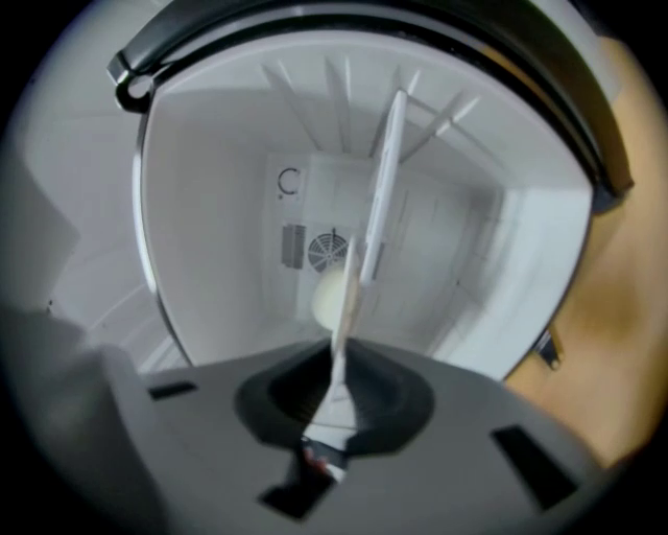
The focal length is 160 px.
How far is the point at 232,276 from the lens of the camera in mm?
211

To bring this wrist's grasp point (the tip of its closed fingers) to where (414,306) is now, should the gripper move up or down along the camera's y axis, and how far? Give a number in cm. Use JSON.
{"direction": "down", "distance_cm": 3.6}

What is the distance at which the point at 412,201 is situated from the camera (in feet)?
0.773

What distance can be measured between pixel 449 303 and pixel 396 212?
0.657 ft

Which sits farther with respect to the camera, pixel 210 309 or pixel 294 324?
pixel 294 324

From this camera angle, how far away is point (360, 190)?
239mm

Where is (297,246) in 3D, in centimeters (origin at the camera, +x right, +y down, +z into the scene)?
(-7.1, -3.4, 28.7)

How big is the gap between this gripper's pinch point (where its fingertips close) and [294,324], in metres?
0.255

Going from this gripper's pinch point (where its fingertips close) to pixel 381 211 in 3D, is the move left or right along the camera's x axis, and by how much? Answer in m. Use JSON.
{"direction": "right", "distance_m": 0.040}

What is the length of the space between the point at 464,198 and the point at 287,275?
0.365 meters

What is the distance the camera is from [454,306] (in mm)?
242

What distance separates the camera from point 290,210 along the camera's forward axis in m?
0.264

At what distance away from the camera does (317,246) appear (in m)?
0.279

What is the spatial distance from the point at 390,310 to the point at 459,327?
0.449ft

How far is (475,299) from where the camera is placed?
195mm

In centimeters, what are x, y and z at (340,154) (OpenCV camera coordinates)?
(0.7, -16.7, 21.0)

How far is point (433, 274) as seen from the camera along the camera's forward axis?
27.5cm

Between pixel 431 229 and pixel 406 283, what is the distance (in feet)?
0.366

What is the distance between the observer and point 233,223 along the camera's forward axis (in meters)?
0.194

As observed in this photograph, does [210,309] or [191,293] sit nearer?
[191,293]

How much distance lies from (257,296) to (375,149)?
319 millimetres

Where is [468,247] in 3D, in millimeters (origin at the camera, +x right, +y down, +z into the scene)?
(234, -30, 231)

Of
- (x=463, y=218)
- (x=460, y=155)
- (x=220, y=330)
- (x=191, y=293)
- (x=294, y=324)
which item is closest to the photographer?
(x=460, y=155)

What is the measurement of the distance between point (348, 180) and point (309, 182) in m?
0.064

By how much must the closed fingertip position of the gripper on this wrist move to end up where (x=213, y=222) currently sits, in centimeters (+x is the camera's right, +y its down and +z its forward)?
(-14.0, -10.4, 5.1)

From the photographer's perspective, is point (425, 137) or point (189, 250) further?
point (189, 250)

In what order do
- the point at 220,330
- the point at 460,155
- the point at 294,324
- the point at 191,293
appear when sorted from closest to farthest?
the point at 460,155
the point at 191,293
the point at 220,330
the point at 294,324
